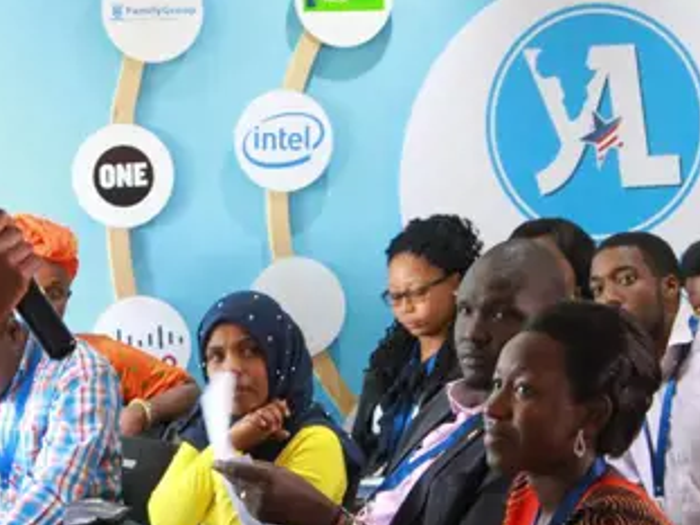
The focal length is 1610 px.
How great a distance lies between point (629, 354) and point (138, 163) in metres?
3.42

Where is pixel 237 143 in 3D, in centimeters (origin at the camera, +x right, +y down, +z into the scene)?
(-39, -42, 561)

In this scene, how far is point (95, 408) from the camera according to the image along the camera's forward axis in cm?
401

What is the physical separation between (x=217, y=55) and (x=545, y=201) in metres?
1.28

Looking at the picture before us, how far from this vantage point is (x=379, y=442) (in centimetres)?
403

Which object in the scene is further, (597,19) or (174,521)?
(597,19)

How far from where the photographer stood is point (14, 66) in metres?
5.51

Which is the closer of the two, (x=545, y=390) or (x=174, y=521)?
(x=545, y=390)

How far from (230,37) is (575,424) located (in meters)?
3.56

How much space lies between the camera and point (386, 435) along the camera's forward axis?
3.88 meters

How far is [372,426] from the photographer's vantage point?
4.30 m

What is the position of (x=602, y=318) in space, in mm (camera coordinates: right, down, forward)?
(368, 83, 2375)

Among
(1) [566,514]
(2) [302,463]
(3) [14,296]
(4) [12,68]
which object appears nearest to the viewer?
(3) [14,296]

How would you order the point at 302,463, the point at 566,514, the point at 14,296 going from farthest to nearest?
the point at 302,463
the point at 566,514
the point at 14,296

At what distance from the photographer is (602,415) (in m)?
2.34

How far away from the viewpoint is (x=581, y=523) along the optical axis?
7.21 ft

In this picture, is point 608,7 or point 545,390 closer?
point 545,390

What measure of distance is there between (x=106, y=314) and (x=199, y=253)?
0.39 meters

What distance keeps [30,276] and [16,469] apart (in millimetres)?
2618

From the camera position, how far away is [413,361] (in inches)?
163

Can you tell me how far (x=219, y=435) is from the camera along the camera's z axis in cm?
297

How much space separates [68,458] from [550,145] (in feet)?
8.23

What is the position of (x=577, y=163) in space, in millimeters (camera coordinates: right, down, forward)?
(810, -353, 5805)
